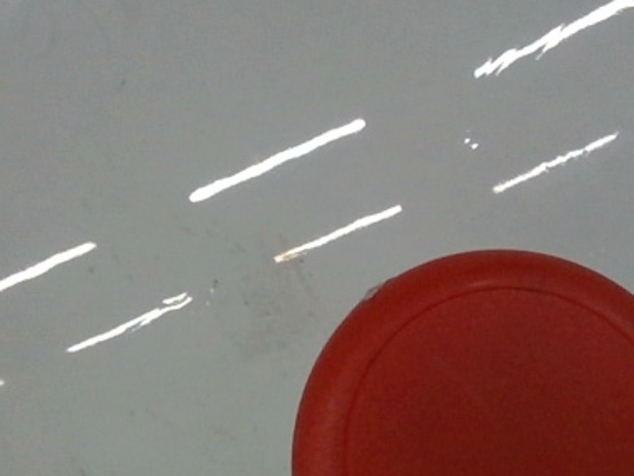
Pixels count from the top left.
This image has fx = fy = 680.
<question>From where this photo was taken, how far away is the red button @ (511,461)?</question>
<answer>It's 5.5 cm away.</answer>
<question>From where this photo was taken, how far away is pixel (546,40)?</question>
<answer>It's 53.2 cm away.</answer>
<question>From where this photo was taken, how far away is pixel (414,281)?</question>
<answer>It's 6.6 cm away.</answer>
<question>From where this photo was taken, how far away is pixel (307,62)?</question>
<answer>It's 56.8 cm away.</answer>
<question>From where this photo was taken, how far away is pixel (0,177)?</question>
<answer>It's 62.4 cm away.</answer>
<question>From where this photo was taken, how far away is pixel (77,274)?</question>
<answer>It's 61.9 cm away.</answer>
